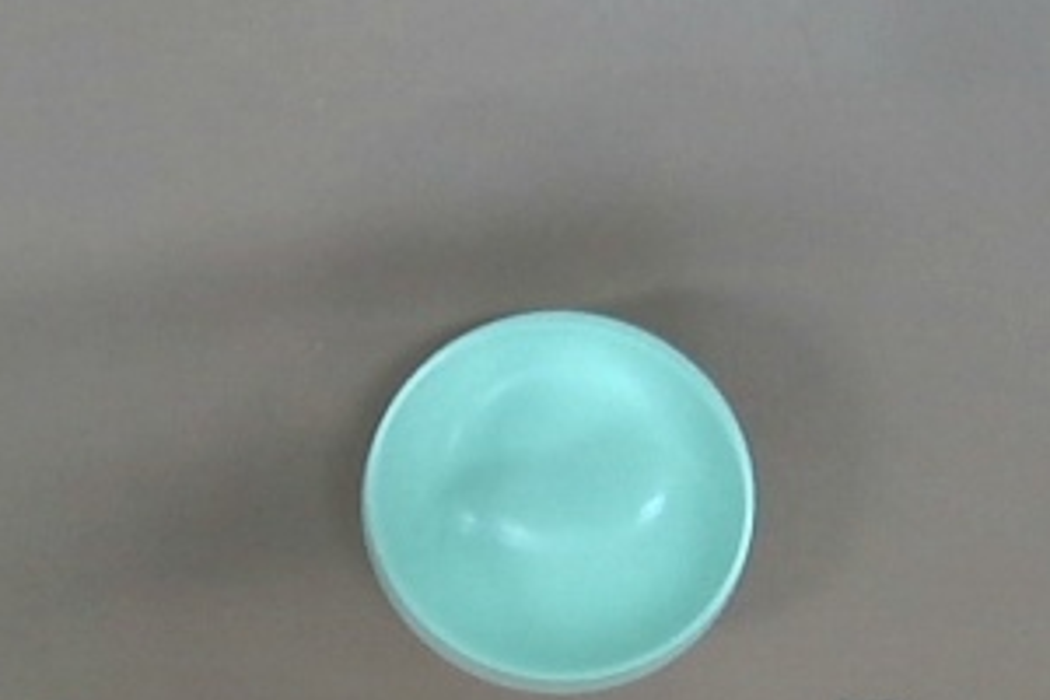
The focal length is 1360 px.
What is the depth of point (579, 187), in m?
0.505
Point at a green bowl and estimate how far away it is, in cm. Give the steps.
Pixel: (554, 467)
Edge pixels: (365, 502), (750, 502)
Apparent span = 750 - 365 = 385 px
Physical span: about 13.8 cm
Distance = focal length * physical span / apparent span = 1360 * 13.8 / 385 = 48.7 cm
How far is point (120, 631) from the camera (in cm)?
54.1
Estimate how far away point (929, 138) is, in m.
0.492
